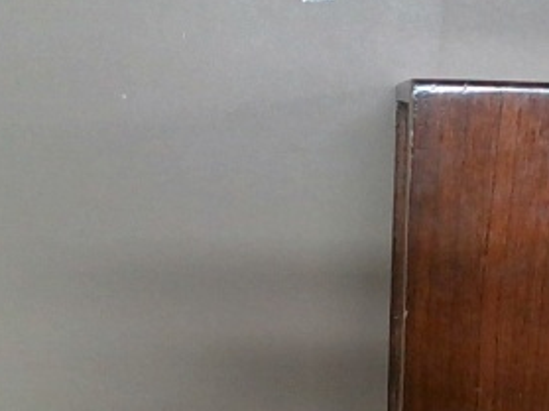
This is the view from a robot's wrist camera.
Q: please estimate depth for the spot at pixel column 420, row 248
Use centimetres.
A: 35.8cm.
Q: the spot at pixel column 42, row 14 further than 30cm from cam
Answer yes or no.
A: Yes.
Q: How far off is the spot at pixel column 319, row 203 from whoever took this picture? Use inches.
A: 22.3in.
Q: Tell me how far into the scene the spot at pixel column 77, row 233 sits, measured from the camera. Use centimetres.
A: 58.8cm.
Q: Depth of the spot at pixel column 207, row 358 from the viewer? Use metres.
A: 0.590m.
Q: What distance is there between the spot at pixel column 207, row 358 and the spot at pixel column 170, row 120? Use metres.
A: 0.182m.
